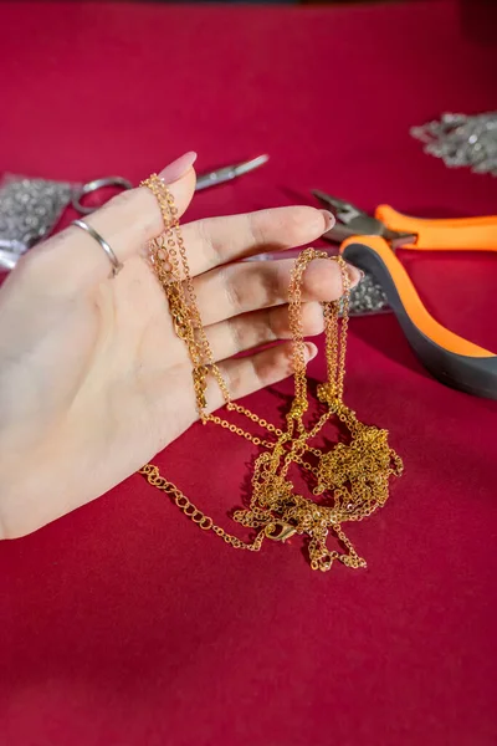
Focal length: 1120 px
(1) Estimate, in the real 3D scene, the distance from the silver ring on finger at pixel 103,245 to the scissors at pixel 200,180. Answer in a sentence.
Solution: The silver ring on finger at pixel 103,245 and the scissors at pixel 200,180 sit about 18.8 centimeters from each other.
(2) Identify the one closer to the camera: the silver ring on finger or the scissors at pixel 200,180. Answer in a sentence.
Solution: Between the silver ring on finger and the scissors at pixel 200,180, the one more in the foreground is the silver ring on finger.
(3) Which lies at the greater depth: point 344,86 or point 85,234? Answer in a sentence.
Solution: Between point 344,86 and point 85,234, the greater distance from the camera belongs to point 344,86.
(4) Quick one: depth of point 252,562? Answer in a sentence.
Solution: Judging by eye, point 252,562 is 39.9 centimeters from the camera.
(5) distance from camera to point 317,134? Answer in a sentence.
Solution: In camera coordinates, point 317,134 has a depth of 61.7 centimeters.
